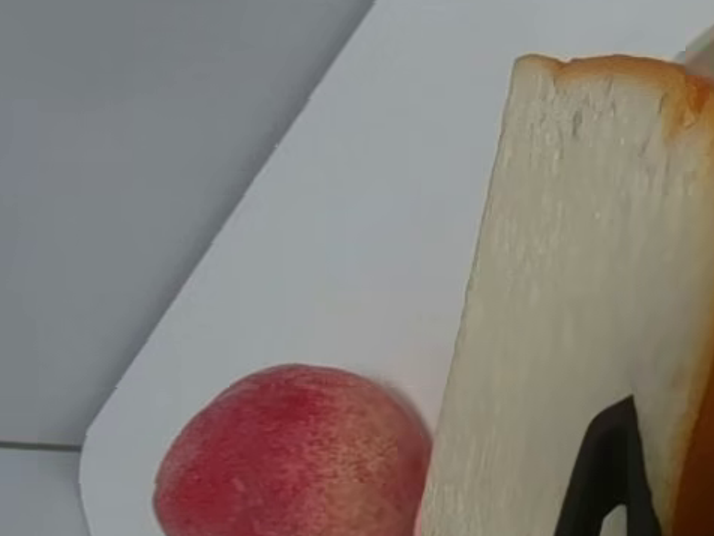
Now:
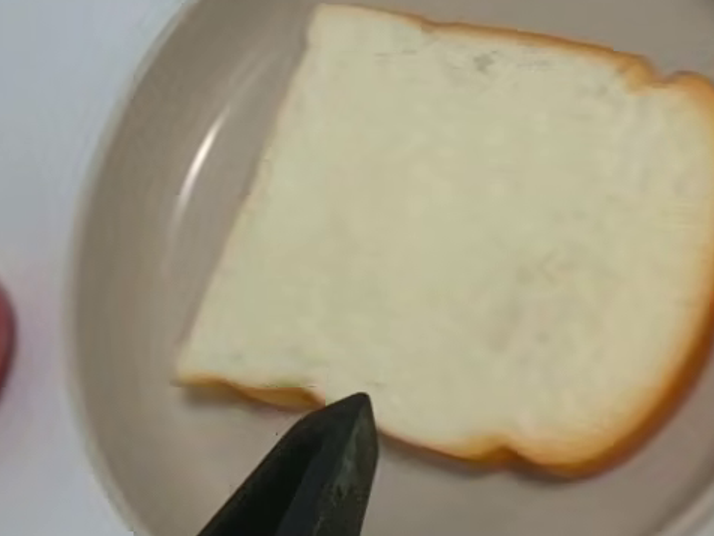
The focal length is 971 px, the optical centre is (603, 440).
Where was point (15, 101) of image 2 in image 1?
[412, 207]
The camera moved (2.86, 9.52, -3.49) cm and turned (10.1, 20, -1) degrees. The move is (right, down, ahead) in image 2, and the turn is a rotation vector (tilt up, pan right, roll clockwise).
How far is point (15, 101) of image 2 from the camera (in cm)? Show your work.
Match in image 1: (412, 207)
Lens distortion: too large to triangulate
Estimated depth ~ 34.6 cm
